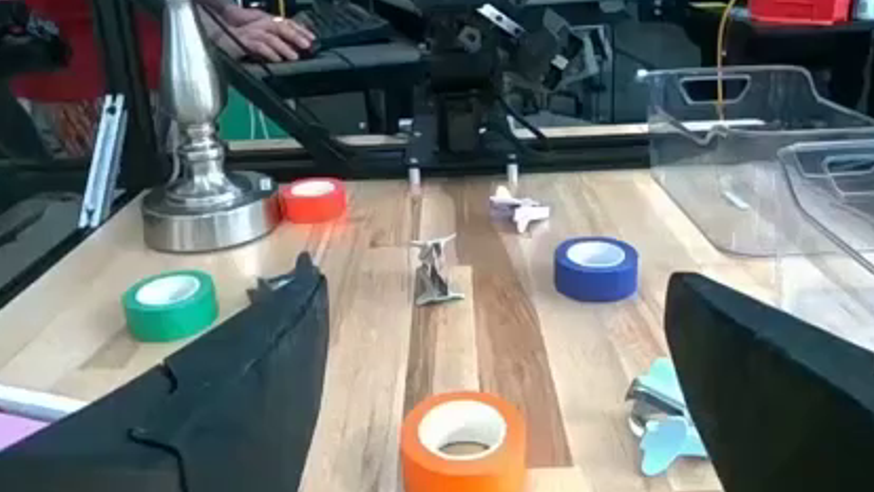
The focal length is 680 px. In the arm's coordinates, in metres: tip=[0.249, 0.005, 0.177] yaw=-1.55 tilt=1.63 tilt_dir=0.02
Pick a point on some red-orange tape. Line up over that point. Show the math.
Red-orange tape: at (463, 448)
Spot straight below the gripper: below the image
Offset right in the image ≈ -0.009 m
Offset up in the image ≈ 0.191 m
Image right, in the arm's axes = (cos(yaw), sin(yaw)) = (cos(-1.55), sin(-1.55)) = (0.021, -1.000)
Image up, in the arm's axes = (-sin(yaw), cos(yaw)) = (1.000, 0.021)
Move = offset right × image right + offset up × image up = -0.009 × (0.021, -1.000) + 0.191 × (1.000, 0.021) = (0.191, 0.013) m
Goal = tip + move = (0.249, 0.005) + (0.191, 0.013) = (0.440, 0.018) m
Distance to move = √(0.191² + 0.013²) = 0.191 m
Lined up before moving (within 0.02 m)? 0.191 ≥ 0.02, so no
